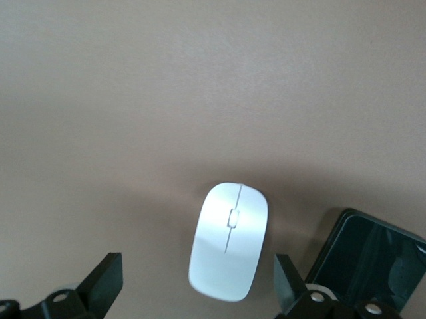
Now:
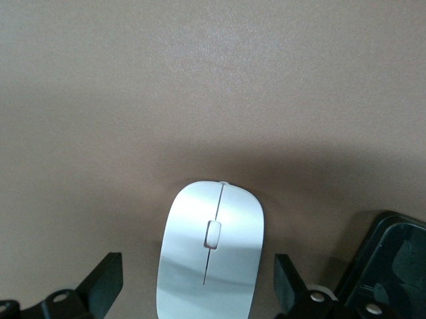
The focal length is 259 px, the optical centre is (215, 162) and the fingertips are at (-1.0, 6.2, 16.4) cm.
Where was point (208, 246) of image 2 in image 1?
[230, 226]
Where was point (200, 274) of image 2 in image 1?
[223, 246]
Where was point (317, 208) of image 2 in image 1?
[304, 204]
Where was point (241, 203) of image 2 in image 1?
[253, 198]
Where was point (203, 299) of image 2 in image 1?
[223, 264]
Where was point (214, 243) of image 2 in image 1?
[234, 224]
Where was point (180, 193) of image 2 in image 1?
[212, 190]
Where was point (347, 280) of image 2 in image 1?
[321, 254]
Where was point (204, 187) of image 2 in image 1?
[228, 187]
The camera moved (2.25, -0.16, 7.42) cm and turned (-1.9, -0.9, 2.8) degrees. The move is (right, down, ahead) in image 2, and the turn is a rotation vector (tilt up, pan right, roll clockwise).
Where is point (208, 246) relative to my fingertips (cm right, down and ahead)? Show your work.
Match in image 1: (230, 226)
Lens distortion: small
Without the rotation = (230, 226) rotated by (1.9, 0.9, -2.8) degrees = (237, 216)
Disparity in y = 216 - 246 = -30 px
Pixels from centre = 216 - 162 = 54 px
Depth = (focal length · move down - pixels from centre · move ahead) / disparity = (259 · (-0.16) - 54 · 7.42) / (-30) = (-41.44 - 400.68) / (-30) = -442.12 / (-30) = 14.7 cm
Right of the camera = (x - centre x) · depth / focal length = (208 - 215) · 14.7 / 259 = -0.4 cm
Down from the camera = (y - centre y) · depth / focal length = (246 - 162) · 14.7 / 259 = 4.8 cm
Offset = (right, down, depth) - fingertips = (-0.4, 4.8, 14.7) - (-1.0, 6.2, 16.4) = (0.6, -1.4, -1.7) cm
Between the fingers? maybe
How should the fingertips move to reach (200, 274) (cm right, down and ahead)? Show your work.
Match in image 1: (223, 246)
Lens distortion: small
Without the rotation = (223, 246) rotated by (1.9, 0.9, -2.8) degrees = (231, 236)
Disparity in y = 236 - 274 = -38 px
Pixels from centre = 236 - 162 = 74 px
Depth = (focal length · move down - pixels from centre · move ahead) / disparity = (259 · (-0.16) - 74 · 7.42) / (-38) = (-41.44 - 549.08) / (-38) = -590.52 / (-38) = 15.5 cm
Right of the camera = (x - centre x) · depth / focal length = (200 - 215) · 15.5 / 259 = -0.9 cm
Down from the camera = (y - centre y) · depth / focal length = (274 - 162) · 15.5 / 259 = 6.7 cm
Offset = (right, down, depth) - fingertips = (-0.9, 6.7, 15.5) - (-1.0, 6.2, 16.4) = (0.1, 0.5, -0.9) cm
Between the fingers? yes
